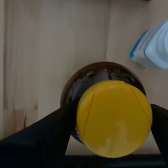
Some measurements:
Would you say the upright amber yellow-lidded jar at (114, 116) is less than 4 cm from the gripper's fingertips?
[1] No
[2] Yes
2
